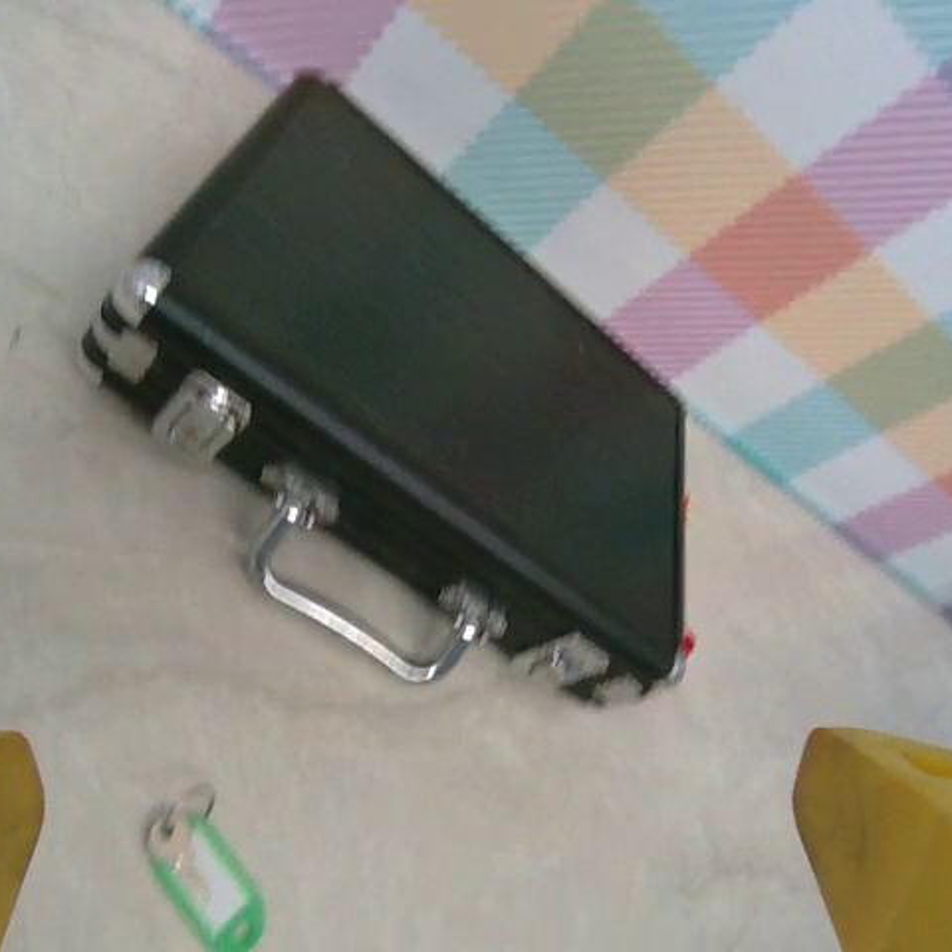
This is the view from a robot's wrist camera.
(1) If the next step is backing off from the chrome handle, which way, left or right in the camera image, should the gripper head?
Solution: right
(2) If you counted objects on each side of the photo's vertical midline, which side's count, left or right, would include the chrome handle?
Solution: left
